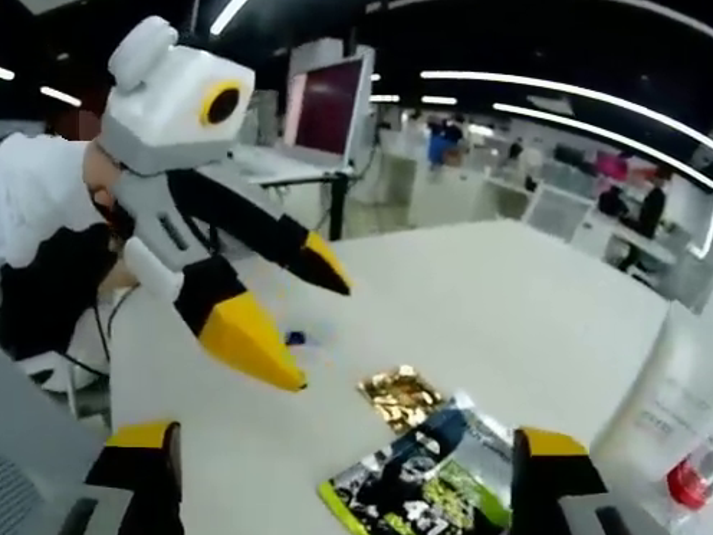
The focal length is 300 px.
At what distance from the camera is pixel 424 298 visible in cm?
42.9

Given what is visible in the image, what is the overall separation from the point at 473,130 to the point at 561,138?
135.4 cm

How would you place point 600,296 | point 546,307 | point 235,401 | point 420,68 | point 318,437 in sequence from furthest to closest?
1. point 420,68
2. point 600,296
3. point 546,307
4. point 235,401
5. point 318,437

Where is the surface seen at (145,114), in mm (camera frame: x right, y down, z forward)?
(-94, -73, 101)

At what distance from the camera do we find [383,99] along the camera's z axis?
166.72 inches

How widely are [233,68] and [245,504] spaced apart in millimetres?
261

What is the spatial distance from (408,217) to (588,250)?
1.698 m

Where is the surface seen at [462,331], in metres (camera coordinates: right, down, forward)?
(0.133, 0.079, 0.361)

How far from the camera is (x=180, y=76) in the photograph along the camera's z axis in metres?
0.102

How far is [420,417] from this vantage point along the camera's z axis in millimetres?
235

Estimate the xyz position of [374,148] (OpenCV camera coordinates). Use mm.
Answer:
(219, -1398, 3396)

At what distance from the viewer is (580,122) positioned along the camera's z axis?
304.2 centimetres

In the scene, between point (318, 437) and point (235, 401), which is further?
point (235, 401)

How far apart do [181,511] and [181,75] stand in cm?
25.6

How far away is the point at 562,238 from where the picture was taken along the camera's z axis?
5.018 feet

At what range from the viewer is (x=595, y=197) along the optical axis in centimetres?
284.4

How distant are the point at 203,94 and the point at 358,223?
9.562 ft

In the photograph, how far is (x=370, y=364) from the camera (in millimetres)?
294

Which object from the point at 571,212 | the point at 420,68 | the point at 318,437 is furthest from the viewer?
the point at 420,68

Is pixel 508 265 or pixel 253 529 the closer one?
pixel 253 529

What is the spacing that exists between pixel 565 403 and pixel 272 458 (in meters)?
0.299

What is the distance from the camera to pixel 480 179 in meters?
2.249

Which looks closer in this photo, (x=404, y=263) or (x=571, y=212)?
(x=404, y=263)
